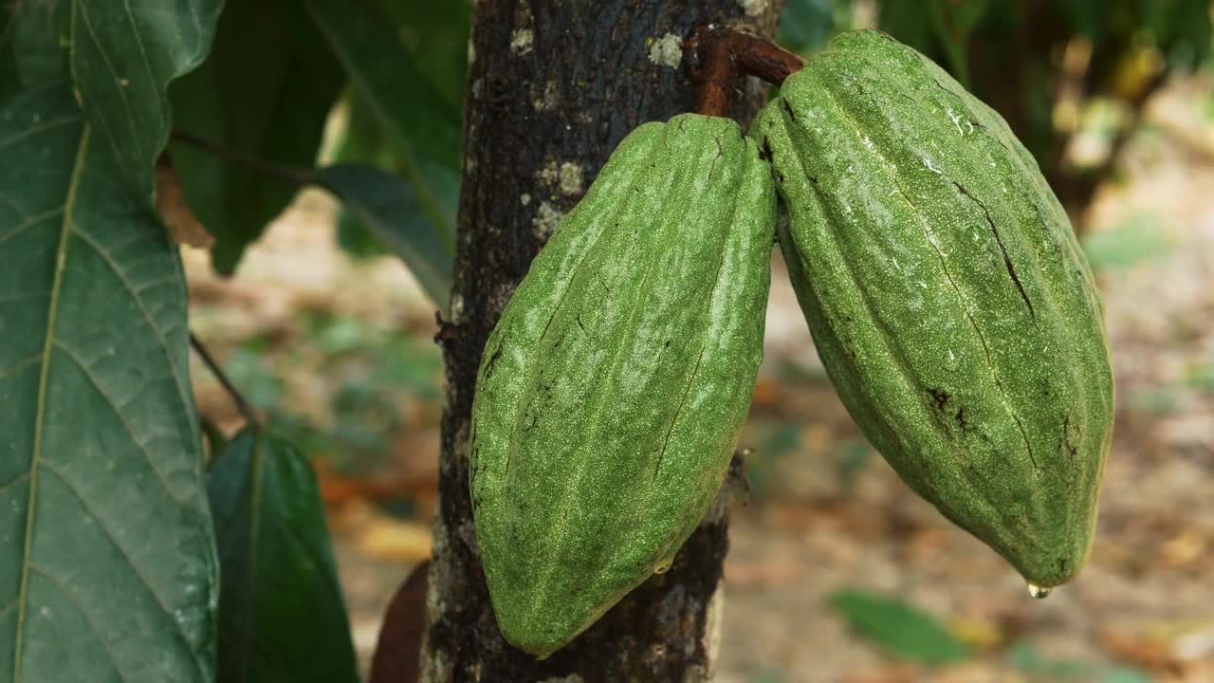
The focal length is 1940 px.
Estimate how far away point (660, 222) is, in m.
0.560
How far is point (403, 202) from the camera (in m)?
0.796
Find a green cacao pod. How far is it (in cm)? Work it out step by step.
Pixel: (946, 294)
Edge pixels: (829, 46), (1072, 576)
Apparent span = √((1072 − 829)² + (576 − 46)²) = 583 px
True span ≈ 17.0 cm
Distance from the camera = focal length × true span ÷ apparent span = 1940 × 17.0 ÷ 583 = 56.6 cm
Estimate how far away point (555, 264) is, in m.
0.559
